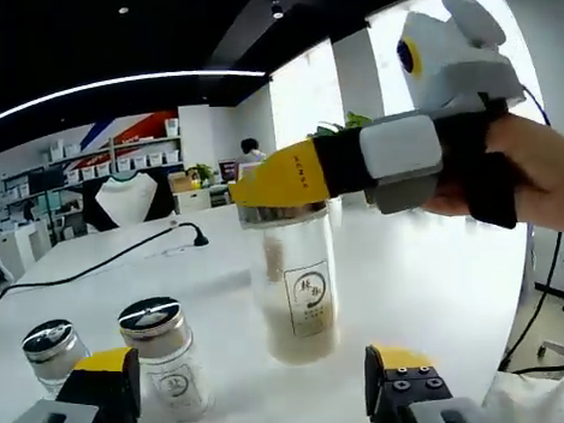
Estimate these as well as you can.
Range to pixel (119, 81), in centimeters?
Looks like 269.7 cm.
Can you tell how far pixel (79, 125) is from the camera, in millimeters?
Looks like 3675 mm.
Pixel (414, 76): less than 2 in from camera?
no
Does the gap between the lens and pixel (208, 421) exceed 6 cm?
yes
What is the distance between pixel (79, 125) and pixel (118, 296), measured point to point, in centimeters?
Straight line: 538.9 cm.
